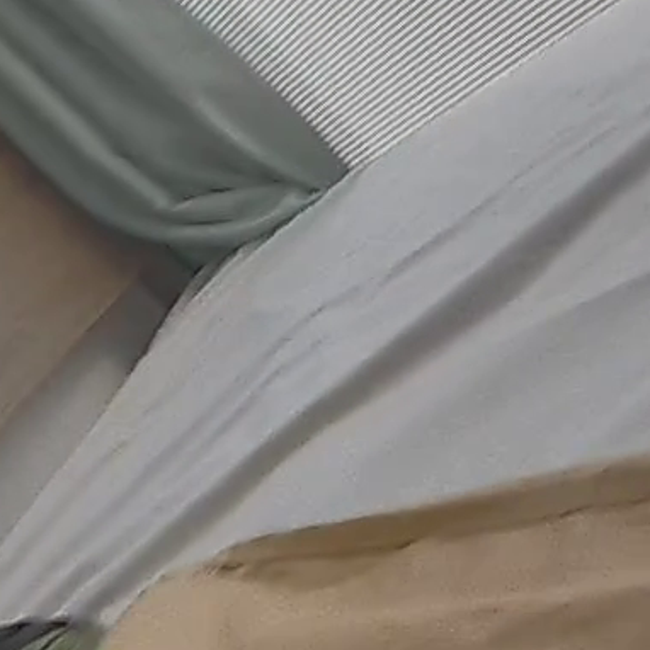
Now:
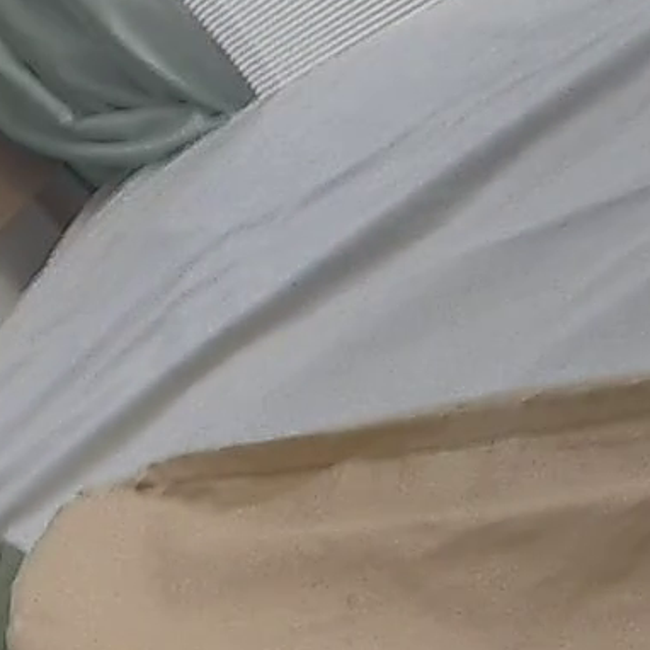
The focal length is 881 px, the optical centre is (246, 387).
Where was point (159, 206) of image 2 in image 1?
[253, 286]
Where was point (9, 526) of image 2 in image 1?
[101, 608]
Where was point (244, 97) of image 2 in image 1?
[336, 173]
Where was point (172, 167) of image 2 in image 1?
[268, 246]
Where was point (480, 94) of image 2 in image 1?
[562, 155]
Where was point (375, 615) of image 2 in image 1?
out of view
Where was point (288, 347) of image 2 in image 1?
[371, 425]
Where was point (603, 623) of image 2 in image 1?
out of view
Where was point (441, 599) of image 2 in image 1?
out of view
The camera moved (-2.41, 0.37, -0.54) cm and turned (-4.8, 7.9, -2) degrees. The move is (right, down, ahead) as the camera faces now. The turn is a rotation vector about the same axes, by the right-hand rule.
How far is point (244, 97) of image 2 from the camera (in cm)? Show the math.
In image 1: (336, 173)
Lens distortion: too large to triangulate
Depth ≈ 131.3 cm
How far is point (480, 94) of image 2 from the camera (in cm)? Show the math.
In image 1: (562, 155)
Lens distortion: too large to triangulate
Depth ≈ 66.7 cm
